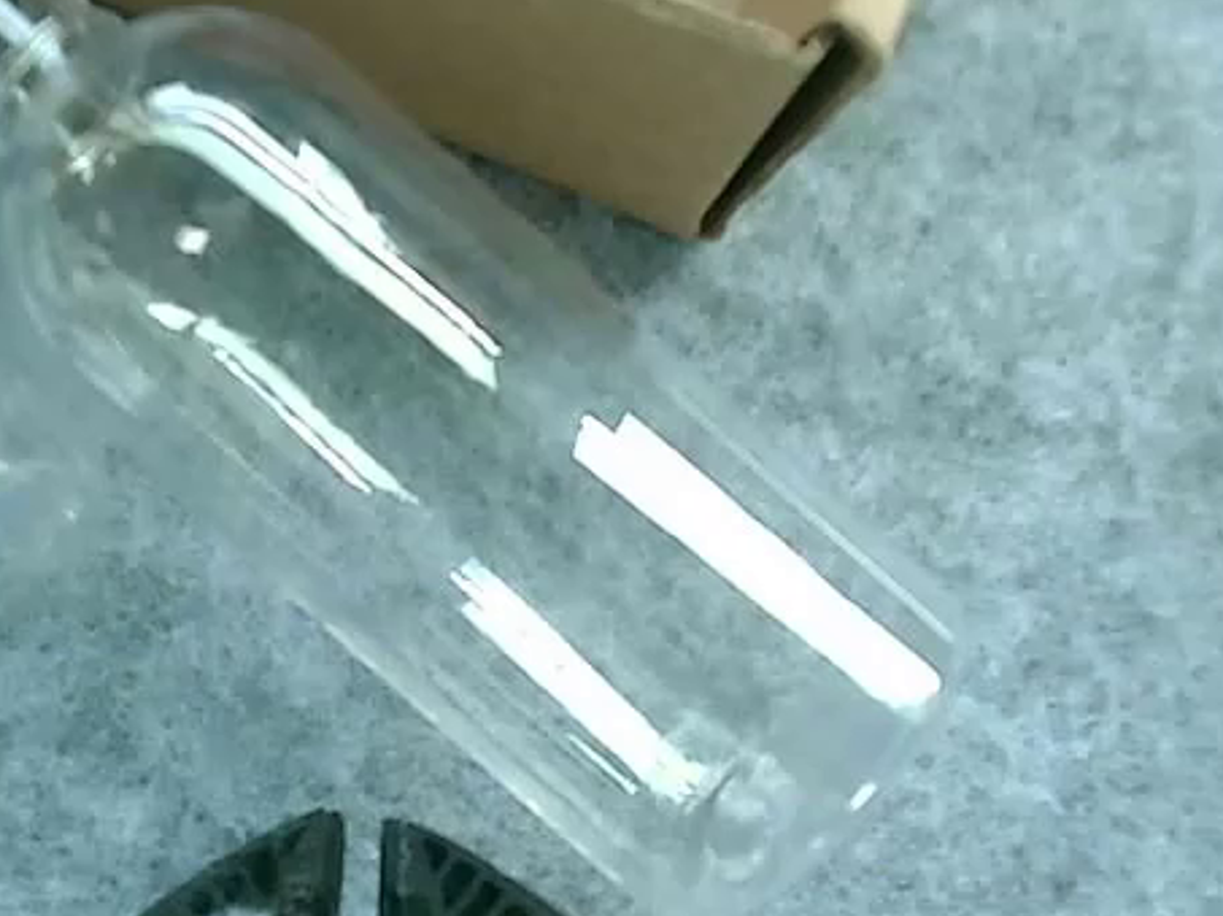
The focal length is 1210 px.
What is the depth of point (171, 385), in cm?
13.5
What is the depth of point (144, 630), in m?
0.132
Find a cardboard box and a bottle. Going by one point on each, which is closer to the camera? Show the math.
Cardboard box: pixel (654, 93), depth ≈ 11.7 cm
Bottle: pixel (338, 344), depth ≈ 13.8 cm
Compare the depths: 11.7 < 13.8
Closer to the camera: cardboard box
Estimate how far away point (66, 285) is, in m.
0.134
